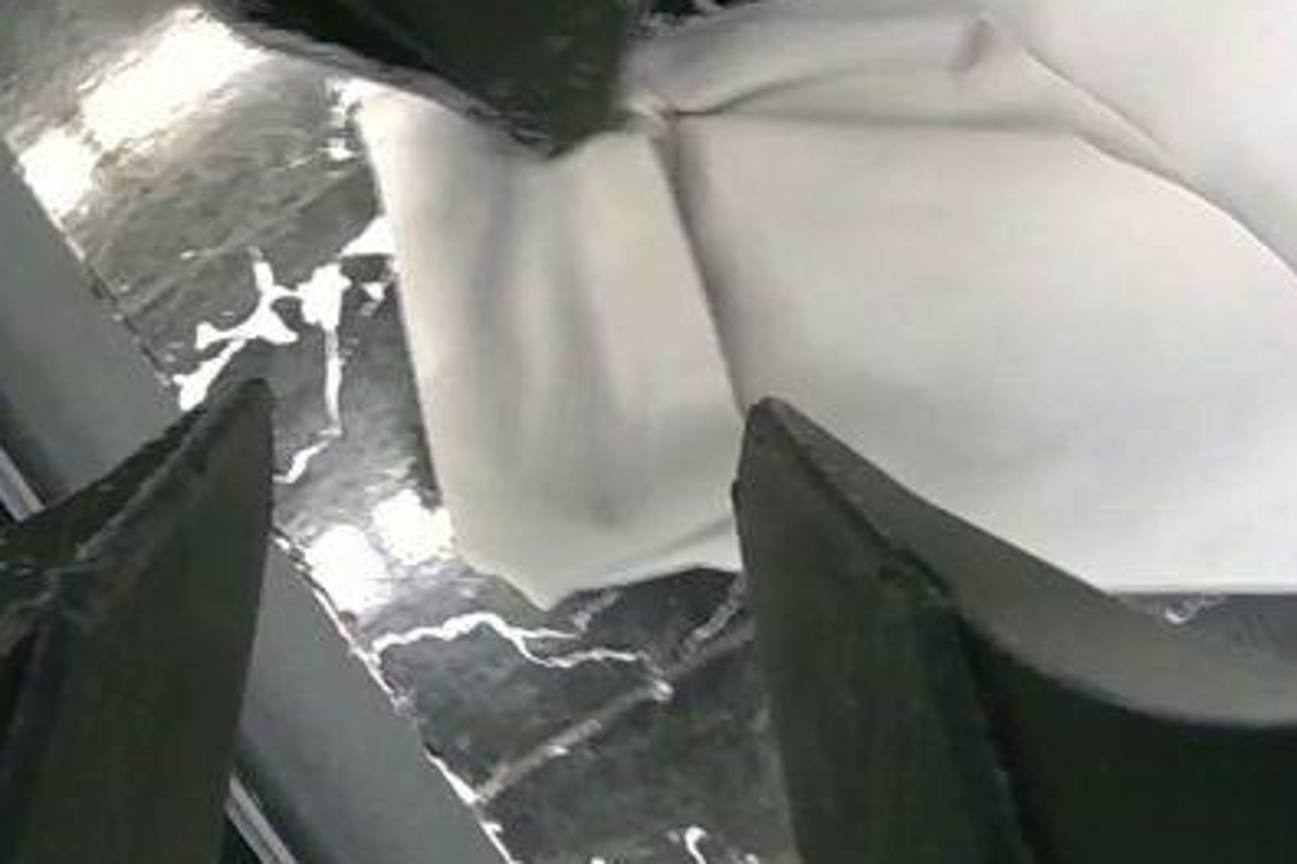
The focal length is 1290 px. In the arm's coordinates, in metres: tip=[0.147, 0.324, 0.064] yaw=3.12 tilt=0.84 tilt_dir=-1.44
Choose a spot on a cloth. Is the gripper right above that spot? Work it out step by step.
Cloth: pixel (1127, 211)
Going straight down, the gripper lands at: (550, 373)
Gap right in the picture ~ 0.085 m
Gap up in the picture ~ 0.024 m
Picture right, in the arm's axes = (cos(yaw), sin(yaw)) = (cos(3.12), sin(3.12)) = (-1.000, 0.022)
Picture up, in the arm's axes = (-sin(yaw), cos(yaw)) = (-0.022, -1.000)
Move = gap right * picture right + gap up * picture up = 0.085 * (-1.000, 0.022) + 0.024 * (-0.022, -1.000) = (-0.086, -0.022) m
Target = tip + move = (0.147, 0.324) + (-0.086, -0.022) = (0.061, 0.302) m
Distance to move = sqrt((-0.086)**2 + (-0.022)**2) = 0.089 m
Lined up (within 0.02 m)? 0.089 >= 0.02, so no
